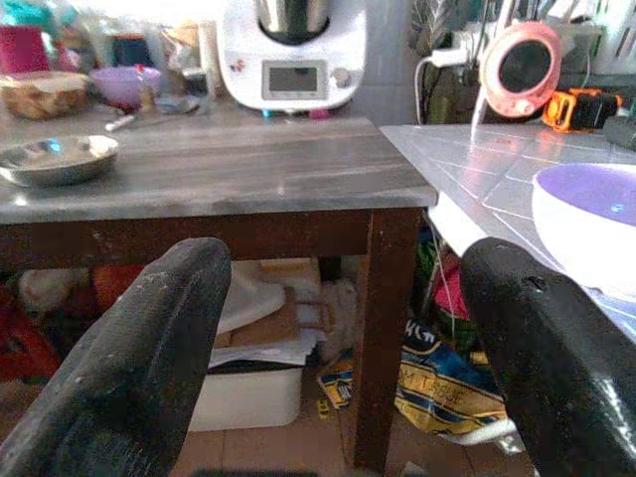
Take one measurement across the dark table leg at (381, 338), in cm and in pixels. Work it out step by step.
Physical size ≈ 5.9 cm
Opposite edges: (357, 335), (401, 341)
Apparent size = sqrt((401 - 357)^2 + (341 - 335)^2) = 44 px
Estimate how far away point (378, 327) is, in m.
0.523
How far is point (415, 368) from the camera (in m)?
0.846
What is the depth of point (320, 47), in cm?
74.7
